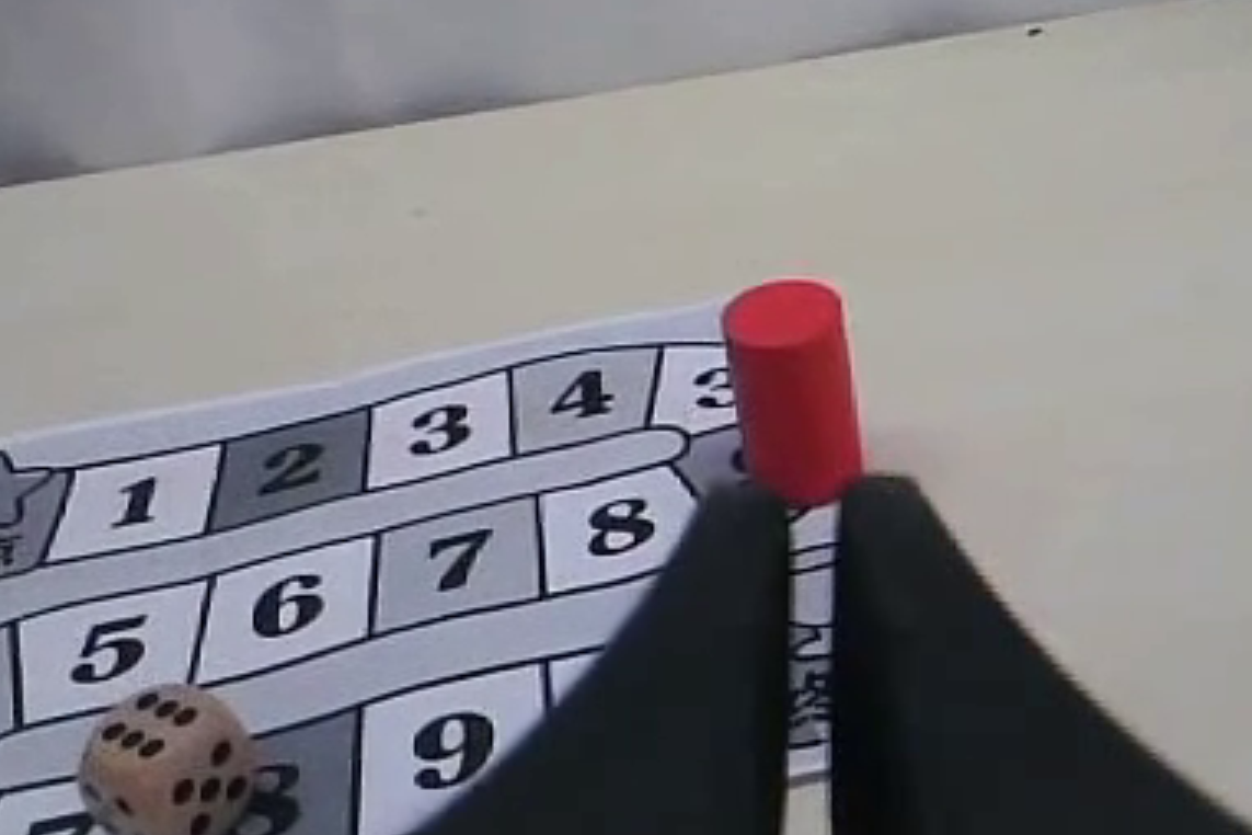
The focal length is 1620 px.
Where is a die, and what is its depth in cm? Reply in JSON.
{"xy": [165, 767], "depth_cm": 36.2}
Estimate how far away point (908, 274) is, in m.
0.552
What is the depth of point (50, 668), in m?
0.435
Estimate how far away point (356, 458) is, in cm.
50.0
